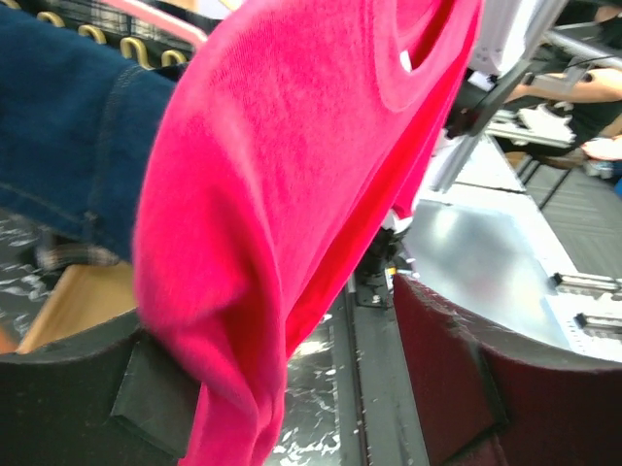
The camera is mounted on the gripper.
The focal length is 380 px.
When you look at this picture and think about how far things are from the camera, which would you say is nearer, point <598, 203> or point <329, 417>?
point <329, 417>
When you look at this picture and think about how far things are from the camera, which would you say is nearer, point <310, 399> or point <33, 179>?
point <33, 179>
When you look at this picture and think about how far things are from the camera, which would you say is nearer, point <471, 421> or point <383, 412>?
point <471, 421>
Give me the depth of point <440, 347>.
around 4.0 inches
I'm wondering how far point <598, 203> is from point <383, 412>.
around 113.5 inches
